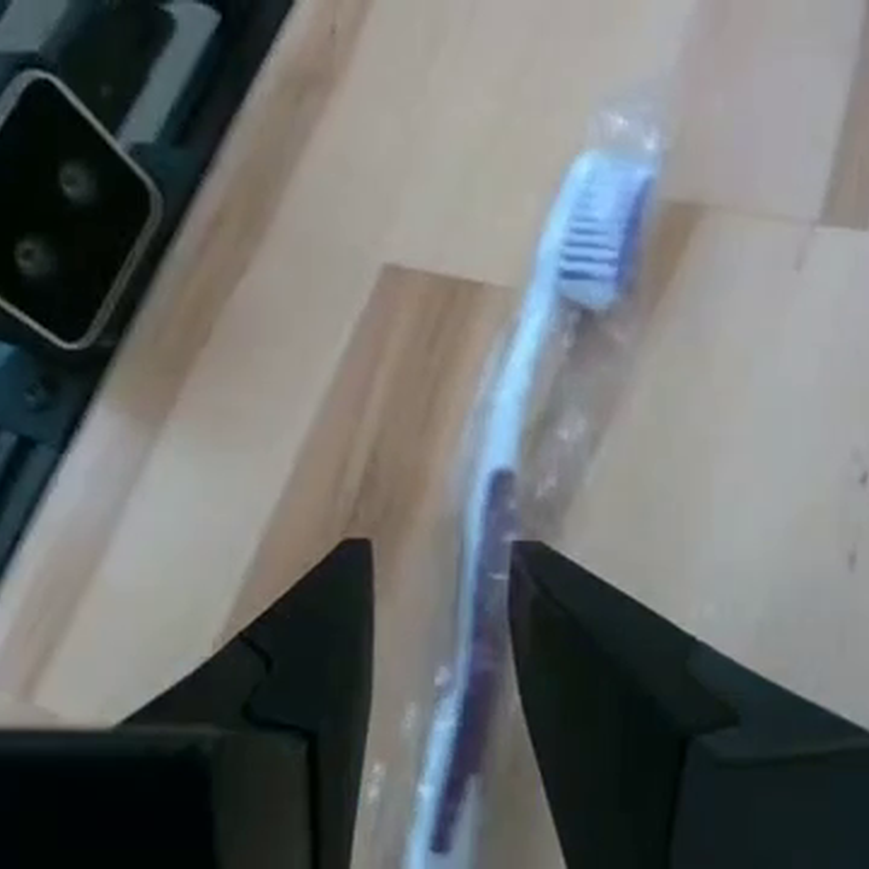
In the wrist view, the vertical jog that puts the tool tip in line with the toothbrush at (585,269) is three centimetres up.
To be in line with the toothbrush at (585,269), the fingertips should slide three centimetres to the right.
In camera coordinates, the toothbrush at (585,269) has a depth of fourteen centimetres.
